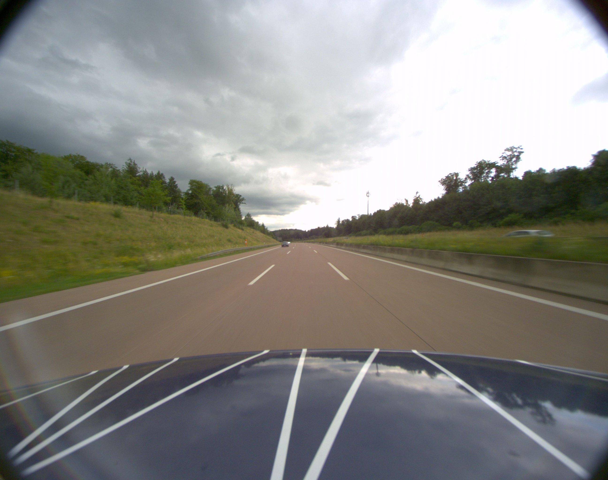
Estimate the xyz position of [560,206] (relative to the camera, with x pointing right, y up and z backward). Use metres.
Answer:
(41.39, 5.78, -34.65)

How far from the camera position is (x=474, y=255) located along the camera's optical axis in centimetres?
826

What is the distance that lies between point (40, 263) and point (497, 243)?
21.6 metres

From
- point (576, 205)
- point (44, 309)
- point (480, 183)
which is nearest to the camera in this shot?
point (44, 309)

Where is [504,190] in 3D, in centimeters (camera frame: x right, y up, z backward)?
(4517, 1184, -4835)

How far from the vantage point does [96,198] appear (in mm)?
31893

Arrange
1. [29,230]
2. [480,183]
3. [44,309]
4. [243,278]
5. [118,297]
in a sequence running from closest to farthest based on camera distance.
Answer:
1. [44,309]
2. [118,297]
3. [243,278]
4. [29,230]
5. [480,183]

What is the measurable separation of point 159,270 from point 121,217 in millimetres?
16616

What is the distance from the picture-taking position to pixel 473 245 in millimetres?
9312

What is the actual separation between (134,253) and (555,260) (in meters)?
23.6

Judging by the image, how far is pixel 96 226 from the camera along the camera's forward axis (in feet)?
61.7

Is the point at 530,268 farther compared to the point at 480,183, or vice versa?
the point at 480,183

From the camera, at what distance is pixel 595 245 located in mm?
6136

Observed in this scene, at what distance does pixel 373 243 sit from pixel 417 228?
5764cm

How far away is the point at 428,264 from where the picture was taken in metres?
10.8

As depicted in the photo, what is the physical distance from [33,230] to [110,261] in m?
5.34

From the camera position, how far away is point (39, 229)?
548 inches

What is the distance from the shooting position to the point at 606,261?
5146 millimetres

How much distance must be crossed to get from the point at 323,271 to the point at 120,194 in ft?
144

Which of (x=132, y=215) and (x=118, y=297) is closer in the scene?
(x=118, y=297)

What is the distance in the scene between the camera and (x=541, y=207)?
3606 cm

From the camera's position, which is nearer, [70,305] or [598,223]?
[70,305]

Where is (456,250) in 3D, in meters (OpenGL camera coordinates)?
(6.47, -0.34, -9.11)
